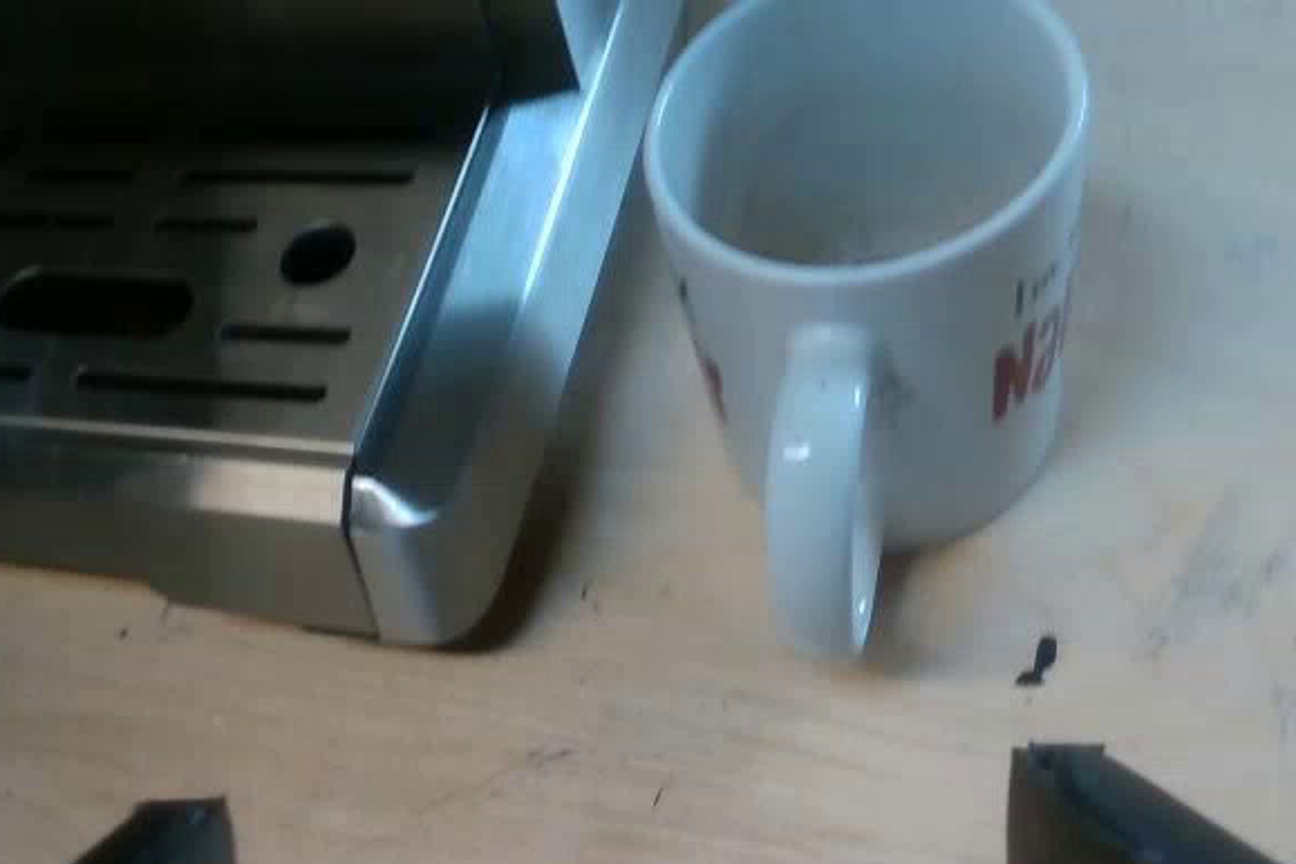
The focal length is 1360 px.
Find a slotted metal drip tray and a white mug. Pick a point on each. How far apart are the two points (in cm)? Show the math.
Slotted metal drip tray: pixel (204, 285), depth ~ 33.0 cm
White mug: pixel (865, 166), depth ~ 30.8 cm
Gap in the image plane ~ 15.6 cm
Depth gap = 33.0 - 30.8 = 2.2 cm
Distance = sqrt(gap in the image plane**2 + depth gap**2) = sqrt(15.6**2 + 2.2**2) = 15.8 cm
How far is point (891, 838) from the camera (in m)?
0.28
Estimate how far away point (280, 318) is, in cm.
31.8
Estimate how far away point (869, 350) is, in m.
0.25
